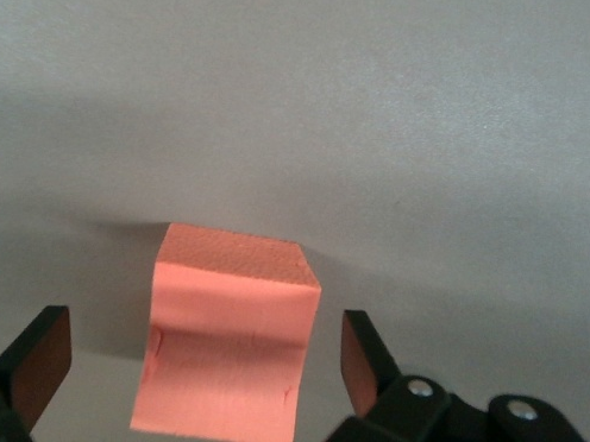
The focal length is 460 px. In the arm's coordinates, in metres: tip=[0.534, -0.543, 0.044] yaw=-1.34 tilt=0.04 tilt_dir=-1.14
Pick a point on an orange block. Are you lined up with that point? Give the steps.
Orange block: at (226, 347)
Going straight down, the gripper lands at: (206, 336)
Offset right in the picture ≈ 0.007 m
Offset up in the picture ≈ 0.004 m
Picture right, in the arm's axes = (cos(yaw), sin(yaw)) = (cos(-1.34), sin(-1.34)) = (0.229, -0.973)
Picture up, in the arm's axes = (-sin(yaw), cos(yaw)) = (0.973, 0.229)
Move = offset right × picture right + offset up × picture up = 0.007 × (0.229, -0.973) + 0.004 × (0.973, 0.229) = (0.005, -0.006) m
Goal = tip + move = (0.534, -0.543) + (0.005, -0.006) = (0.539, -0.549) m
Distance to move = √(0.005² + (-0.006)²) = 0.008 m
Lined up (within 0.02 m)? 0.008 < 0.02, so yes
